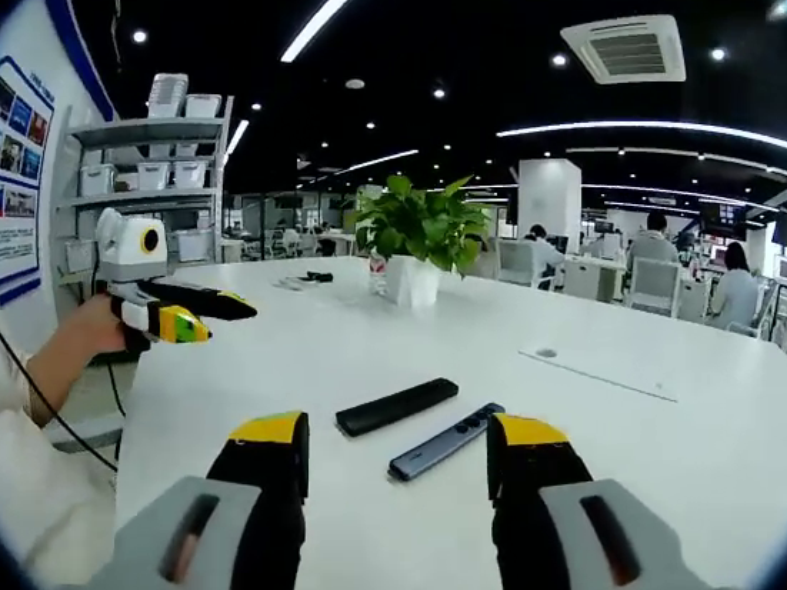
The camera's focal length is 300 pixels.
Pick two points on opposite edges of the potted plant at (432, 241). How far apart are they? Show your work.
Real size ~ 32.7 cm
Endpoints: (357, 241), (479, 241)
Size in pixels = 479 - 357 = 122 px
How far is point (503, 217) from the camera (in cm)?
591.2
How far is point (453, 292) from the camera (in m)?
0.99
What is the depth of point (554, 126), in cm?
356.3
